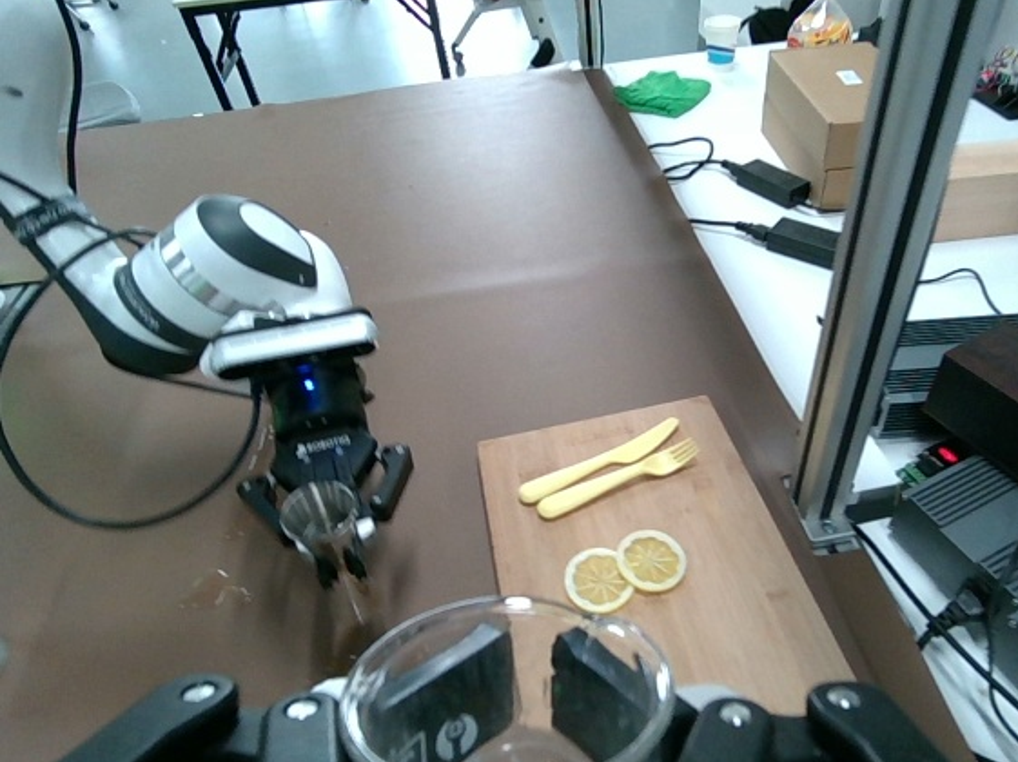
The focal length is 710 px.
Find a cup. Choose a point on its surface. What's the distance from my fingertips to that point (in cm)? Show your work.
Where the fingertips would meet: at (539, 647), depth ≈ 16.4 cm
Cup: at (510, 710), depth ≈ 13.1 cm
Forward = object depth − fingertip depth = 13.1 − 16.4 = -3.3 cm
Right of the fingertips ≈ -0.3 cm
Down from the fingertips ≈ 0.0 cm
Total distance = √(forward² + right² + down²) = √((-3.3)² + (-0.3)² + 0.0²) = 3.3 cm
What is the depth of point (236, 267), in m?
0.480
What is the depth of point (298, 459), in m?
0.482
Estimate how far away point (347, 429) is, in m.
0.501
